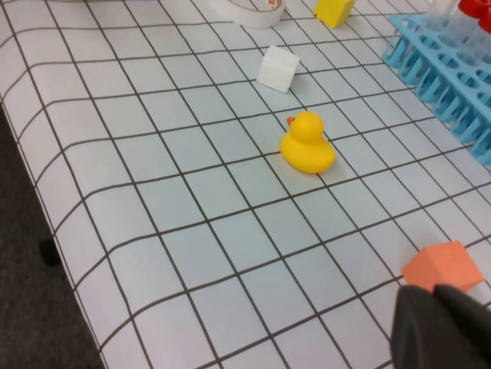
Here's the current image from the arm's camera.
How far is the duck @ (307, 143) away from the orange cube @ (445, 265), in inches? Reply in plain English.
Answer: From the duck @ (307, 143) to the orange cube @ (445, 265) it is 5.7 in.
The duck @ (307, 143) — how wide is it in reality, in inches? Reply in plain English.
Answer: To grasp the duck @ (307, 143), the gripper must open about 1.6 in.
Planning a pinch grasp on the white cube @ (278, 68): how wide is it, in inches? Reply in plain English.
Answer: Edge to edge, the white cube @ (278, 68) spans 1.4 in.
